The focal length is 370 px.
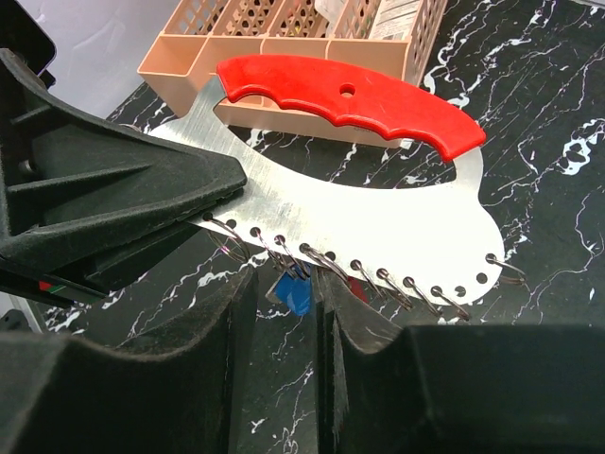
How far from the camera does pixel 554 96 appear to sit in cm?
38.2

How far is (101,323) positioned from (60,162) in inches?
13.81

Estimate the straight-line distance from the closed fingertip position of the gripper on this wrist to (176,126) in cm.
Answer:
7.6

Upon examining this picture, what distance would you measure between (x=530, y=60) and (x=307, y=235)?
413 millimetres

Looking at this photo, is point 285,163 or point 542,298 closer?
point 542,298

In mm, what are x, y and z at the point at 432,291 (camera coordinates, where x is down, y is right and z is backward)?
(22, 46, -131)

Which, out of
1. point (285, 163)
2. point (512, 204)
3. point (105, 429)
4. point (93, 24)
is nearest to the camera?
point (105, 429)

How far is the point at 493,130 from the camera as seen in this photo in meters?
0.387

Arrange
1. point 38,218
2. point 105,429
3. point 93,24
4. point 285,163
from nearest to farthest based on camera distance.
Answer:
1. point 105,429
2. point 38,218
3. point 285,163
4. point 93,24

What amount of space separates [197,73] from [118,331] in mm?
314

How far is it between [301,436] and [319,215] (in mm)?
261

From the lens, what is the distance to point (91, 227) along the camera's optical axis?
12.3 centimetres

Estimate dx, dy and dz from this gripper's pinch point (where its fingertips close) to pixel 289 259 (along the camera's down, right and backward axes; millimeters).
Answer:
(-6, 3, 6)

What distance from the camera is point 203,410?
0.064m

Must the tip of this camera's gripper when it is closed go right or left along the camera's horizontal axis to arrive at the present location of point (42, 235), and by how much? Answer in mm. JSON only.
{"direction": "left", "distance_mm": 75}

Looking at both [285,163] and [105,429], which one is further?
[285,163]

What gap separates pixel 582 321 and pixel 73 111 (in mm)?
372

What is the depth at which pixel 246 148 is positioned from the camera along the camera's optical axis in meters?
0.149

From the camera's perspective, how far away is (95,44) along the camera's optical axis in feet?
1.804

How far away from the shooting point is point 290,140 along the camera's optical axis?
46.0 centimetres

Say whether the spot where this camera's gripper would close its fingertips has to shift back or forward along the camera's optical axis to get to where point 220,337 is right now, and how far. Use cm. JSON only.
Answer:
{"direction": "back", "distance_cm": 7.0}

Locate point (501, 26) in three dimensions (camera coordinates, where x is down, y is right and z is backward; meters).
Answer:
(-0.241, 0.235, -0.436)

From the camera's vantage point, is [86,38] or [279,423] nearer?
[279,423]

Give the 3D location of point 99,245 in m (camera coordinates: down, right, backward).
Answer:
(0.005, -0.072, -0.131)

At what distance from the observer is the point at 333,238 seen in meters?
0.139

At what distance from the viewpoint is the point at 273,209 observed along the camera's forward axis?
142 millimetres

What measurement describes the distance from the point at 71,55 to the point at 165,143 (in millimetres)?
534
